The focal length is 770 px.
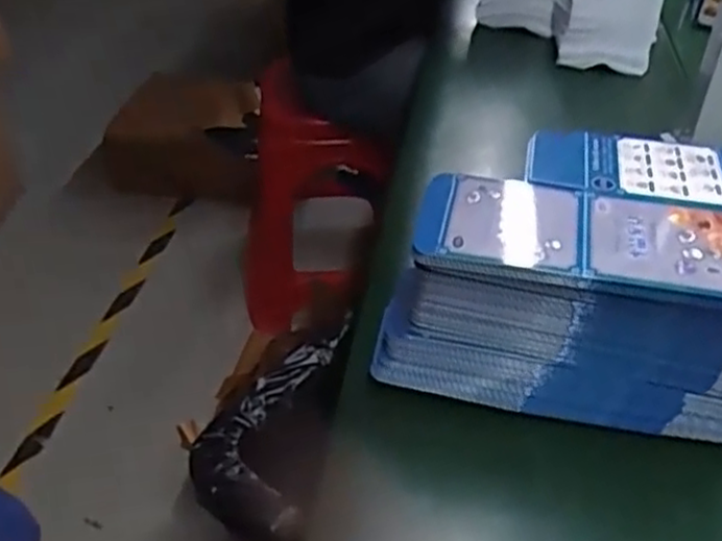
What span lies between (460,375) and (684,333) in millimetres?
136

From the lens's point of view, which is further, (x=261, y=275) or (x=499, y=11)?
(x=261, y=275)

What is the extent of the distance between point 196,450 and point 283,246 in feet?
2.27

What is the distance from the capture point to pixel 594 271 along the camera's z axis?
40.8 cm

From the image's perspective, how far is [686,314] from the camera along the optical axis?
41.2 centimetres

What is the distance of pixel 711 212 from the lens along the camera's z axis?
17.32 inches

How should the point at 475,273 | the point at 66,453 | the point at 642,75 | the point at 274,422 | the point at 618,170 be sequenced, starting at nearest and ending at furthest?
the point at 475,273 < the point at 618,170 < the point at 274,422 < the point at 642,75 < the point at 66,453

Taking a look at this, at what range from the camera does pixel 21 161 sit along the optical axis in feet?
5.18

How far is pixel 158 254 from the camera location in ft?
5.42

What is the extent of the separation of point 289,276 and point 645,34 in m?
0.76

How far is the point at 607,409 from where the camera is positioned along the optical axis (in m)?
0.47

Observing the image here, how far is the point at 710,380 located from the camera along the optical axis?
1.434ft

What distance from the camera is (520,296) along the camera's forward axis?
0.44 m

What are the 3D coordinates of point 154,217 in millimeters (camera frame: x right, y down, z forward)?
(-448, -117, 1699)

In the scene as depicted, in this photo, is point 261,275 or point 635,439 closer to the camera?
point 635,439

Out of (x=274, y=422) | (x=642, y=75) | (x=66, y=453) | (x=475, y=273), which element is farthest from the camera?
(x=66, y=453)

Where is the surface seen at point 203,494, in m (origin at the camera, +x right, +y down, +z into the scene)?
(-0.138, 0.198, 0.698)

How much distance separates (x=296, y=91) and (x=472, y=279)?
1.07 metres

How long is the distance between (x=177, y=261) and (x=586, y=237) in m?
1.32

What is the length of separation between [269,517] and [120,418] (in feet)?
2.63

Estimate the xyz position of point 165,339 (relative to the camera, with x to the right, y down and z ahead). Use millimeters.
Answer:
(-377, 132, 1513)

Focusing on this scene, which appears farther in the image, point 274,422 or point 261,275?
point 261,275

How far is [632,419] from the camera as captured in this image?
465 millimetres
